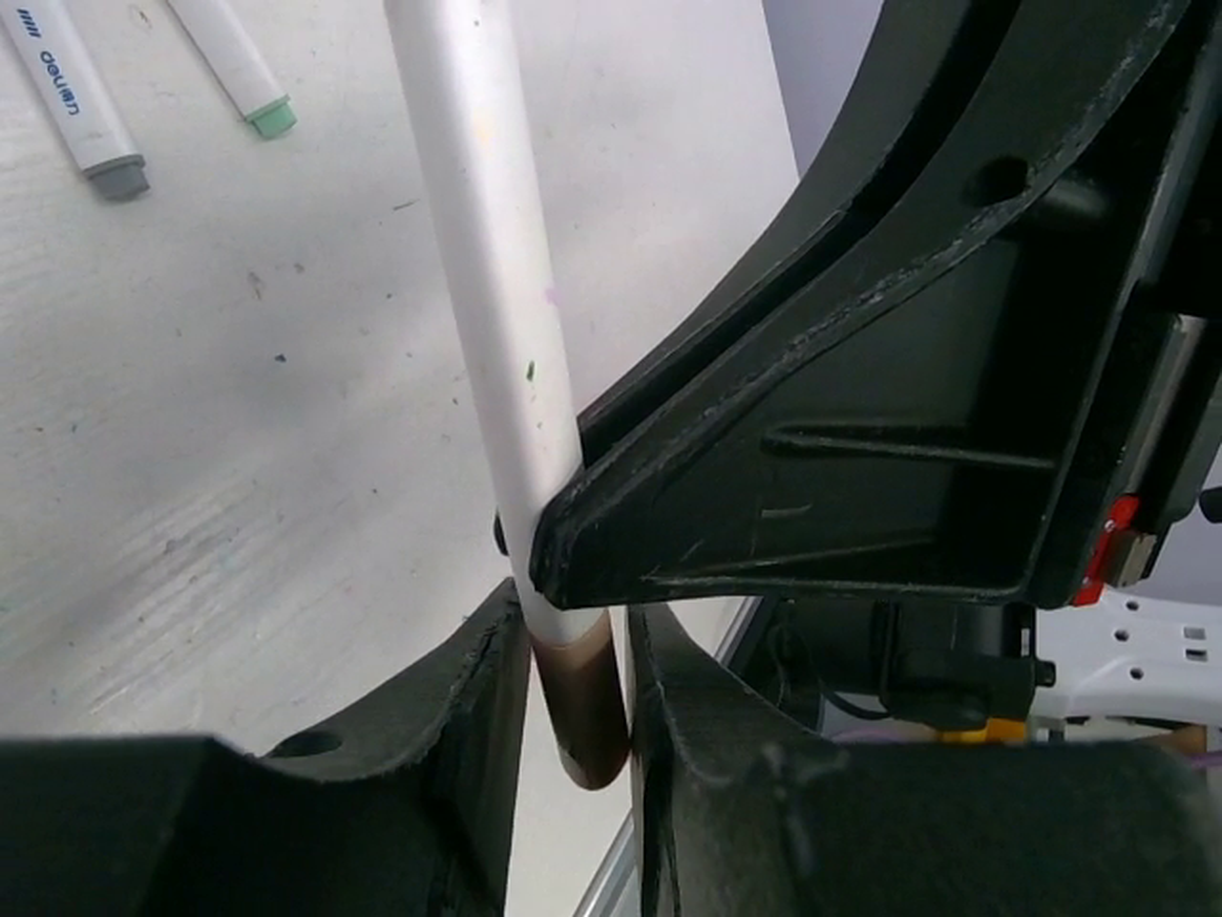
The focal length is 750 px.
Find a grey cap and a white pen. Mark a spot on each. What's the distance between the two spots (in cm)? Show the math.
Grey cap: at (121, 180), depth: about 16.8 cm
White pen: at (48, 42), depth: about 15.5 cm
Difference in the image plane: about 2.5 cm
Depth difference = 16.8 - 15.5 = 1.3 cm
Distance = sqrt(difference in the image plane^2 + depth difference^2) = sqrt(2.5^2 + 1.3^2) = 2.8 cm
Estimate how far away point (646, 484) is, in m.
0.10
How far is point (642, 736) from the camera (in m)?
0.10
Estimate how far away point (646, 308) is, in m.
0.37
